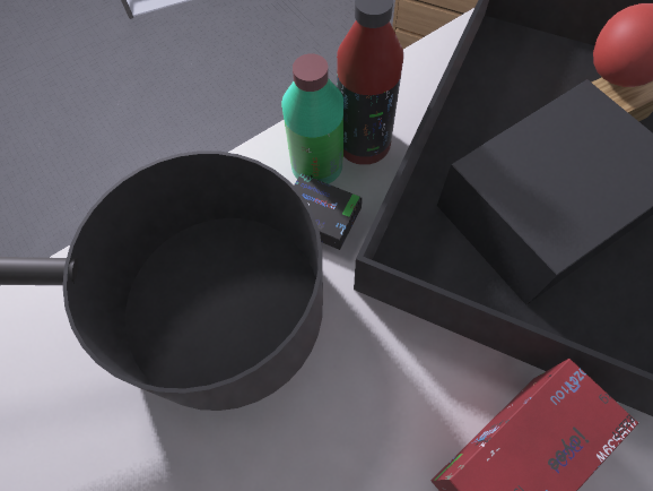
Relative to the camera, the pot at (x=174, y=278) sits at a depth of 507 mm.
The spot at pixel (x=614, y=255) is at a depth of 509 mm.
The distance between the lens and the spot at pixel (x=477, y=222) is 483 mm.
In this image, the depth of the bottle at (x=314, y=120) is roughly 457 mm.
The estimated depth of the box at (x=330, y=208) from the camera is 514 mm.
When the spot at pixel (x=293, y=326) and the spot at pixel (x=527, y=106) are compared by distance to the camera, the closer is the spot at pixel (x=293, y=326).
